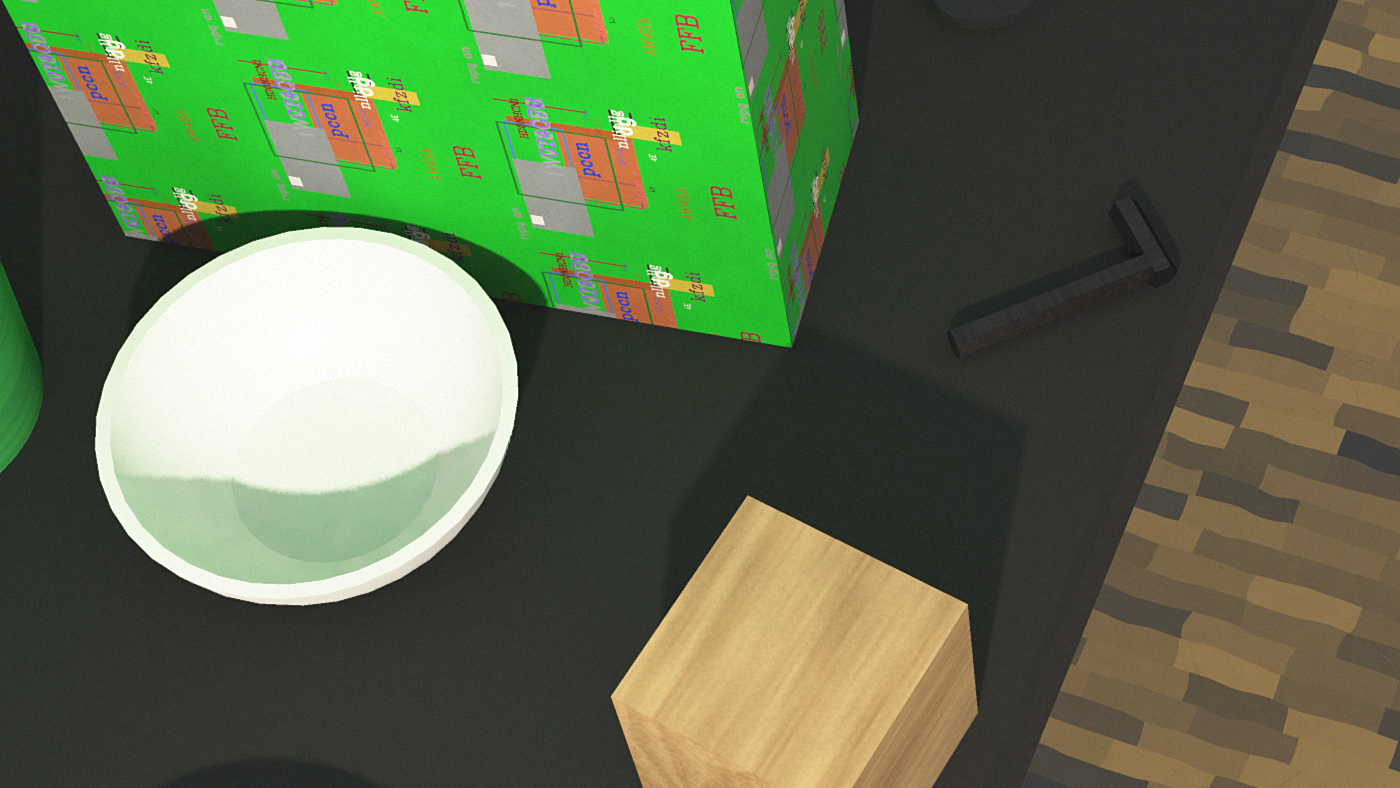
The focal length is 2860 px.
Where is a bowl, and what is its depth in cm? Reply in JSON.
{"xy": [308, 416], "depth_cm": 59.4}
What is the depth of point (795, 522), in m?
0.519
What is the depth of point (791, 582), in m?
0.513
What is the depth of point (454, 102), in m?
0.546
